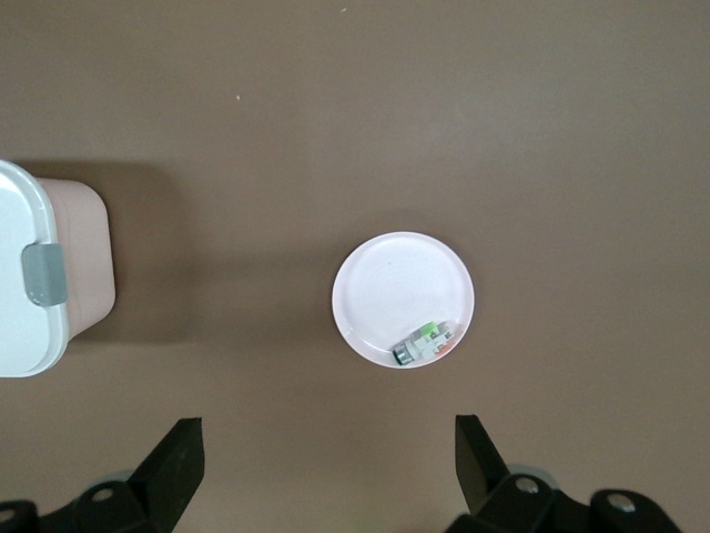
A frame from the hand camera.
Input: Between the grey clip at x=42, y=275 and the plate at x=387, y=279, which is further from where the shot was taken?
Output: the plate
